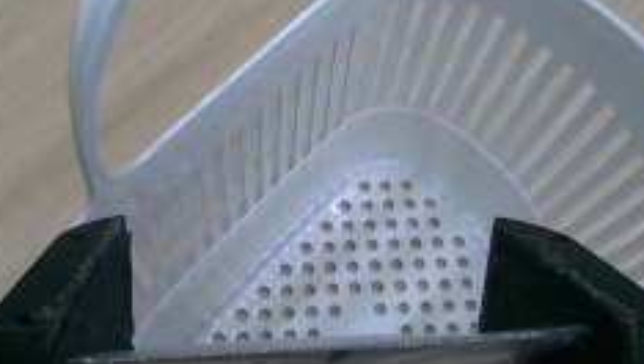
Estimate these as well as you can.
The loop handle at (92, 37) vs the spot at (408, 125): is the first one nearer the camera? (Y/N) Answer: Y
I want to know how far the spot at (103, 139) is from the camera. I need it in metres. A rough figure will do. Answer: Roughly 0.25 m
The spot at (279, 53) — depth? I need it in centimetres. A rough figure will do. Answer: Roughly 15 cm
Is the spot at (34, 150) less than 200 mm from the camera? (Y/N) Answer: N
